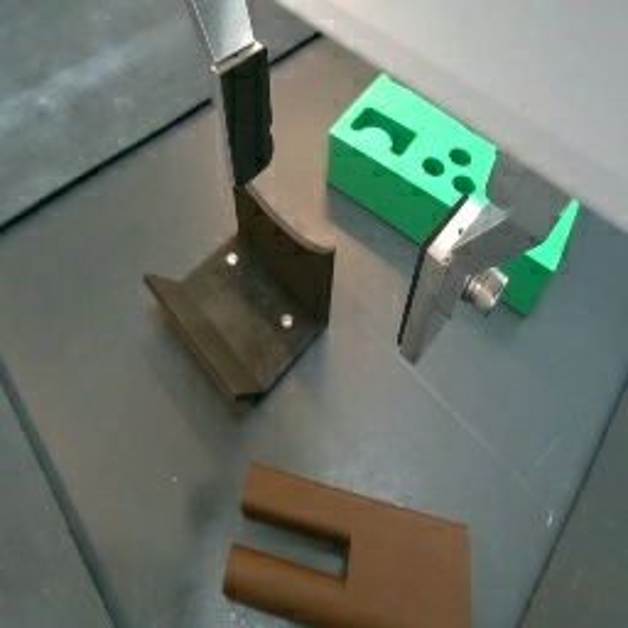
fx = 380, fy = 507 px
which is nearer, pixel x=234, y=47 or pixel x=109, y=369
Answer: pixel x=234, y=47
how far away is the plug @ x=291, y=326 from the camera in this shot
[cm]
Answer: plug not found
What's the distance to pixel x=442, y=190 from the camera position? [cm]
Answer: approximately 35.3 centimetres
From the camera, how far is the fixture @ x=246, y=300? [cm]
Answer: approximately 34.6 centimetres
